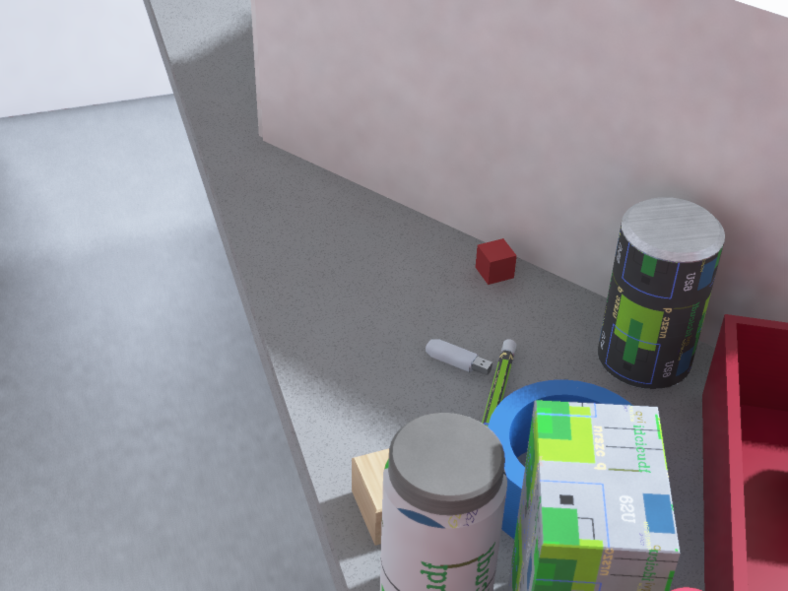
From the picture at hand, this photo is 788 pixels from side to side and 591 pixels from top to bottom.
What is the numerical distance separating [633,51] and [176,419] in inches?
47.50

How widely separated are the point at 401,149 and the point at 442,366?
199 mm

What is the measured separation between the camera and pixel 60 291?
2.038m

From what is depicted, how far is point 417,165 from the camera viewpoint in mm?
950

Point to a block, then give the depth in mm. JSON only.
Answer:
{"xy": [495, 261], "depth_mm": 898}

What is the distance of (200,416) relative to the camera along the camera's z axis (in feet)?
6.004

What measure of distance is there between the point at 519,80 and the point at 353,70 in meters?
0.154

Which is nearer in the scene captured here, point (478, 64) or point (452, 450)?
point (452, 450)

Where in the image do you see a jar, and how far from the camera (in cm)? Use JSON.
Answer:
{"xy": [442, 505], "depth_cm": 59.1}

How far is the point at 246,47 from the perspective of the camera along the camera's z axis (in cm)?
116.9

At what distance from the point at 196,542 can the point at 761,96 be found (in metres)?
1.141

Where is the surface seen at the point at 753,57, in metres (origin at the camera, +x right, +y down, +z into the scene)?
(0.216, -0.143, 0.725)

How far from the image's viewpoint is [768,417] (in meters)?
0.810

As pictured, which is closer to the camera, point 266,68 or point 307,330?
point 307,330

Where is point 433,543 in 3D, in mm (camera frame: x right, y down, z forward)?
(20, 125, 607)

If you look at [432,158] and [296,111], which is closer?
[432,158]

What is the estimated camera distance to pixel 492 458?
607 millimetres

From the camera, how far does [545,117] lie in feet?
2.777

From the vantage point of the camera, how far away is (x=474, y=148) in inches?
35.55
